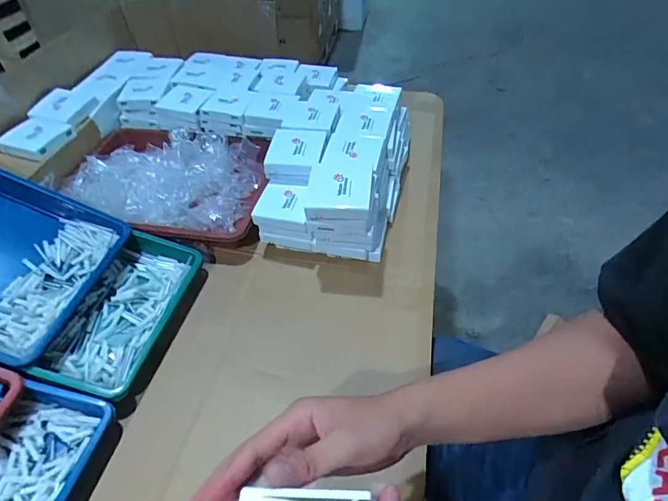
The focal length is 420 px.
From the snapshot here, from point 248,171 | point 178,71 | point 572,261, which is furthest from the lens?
point 572,261

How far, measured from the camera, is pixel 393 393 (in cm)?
35.7

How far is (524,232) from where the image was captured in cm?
165.8

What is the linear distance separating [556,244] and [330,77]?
4.054 ft

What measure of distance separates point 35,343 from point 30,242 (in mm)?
156

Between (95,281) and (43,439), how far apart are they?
8.31 inches

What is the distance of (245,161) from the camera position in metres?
0.770

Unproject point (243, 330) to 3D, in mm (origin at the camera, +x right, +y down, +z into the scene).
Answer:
(-127, 112, 588)

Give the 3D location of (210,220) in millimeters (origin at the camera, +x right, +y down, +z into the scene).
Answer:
(-204, -50, 689)

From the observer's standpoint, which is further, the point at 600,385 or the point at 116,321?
the point at 116,321

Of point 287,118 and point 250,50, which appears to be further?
point 250,50

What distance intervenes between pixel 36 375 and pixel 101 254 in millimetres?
184

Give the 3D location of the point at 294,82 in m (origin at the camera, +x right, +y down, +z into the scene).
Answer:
(-0.075, -0.324, 0.807)

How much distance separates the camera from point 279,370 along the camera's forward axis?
1.809 feet

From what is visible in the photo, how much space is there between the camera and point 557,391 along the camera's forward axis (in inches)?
14.38

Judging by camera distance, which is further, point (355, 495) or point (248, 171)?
point (248, 171)

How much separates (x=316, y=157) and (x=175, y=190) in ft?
0.795

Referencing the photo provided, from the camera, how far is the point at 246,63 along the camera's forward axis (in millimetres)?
865

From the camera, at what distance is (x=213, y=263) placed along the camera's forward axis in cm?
65.6

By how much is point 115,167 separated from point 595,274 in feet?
5.414

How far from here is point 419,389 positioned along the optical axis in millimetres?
360

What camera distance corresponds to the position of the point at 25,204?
597 mm

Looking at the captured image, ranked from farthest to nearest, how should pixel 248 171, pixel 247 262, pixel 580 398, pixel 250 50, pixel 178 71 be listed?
pixel 250 50
pixel 178 71
pixel 248 171
pixel 247 262
pixel 580 398
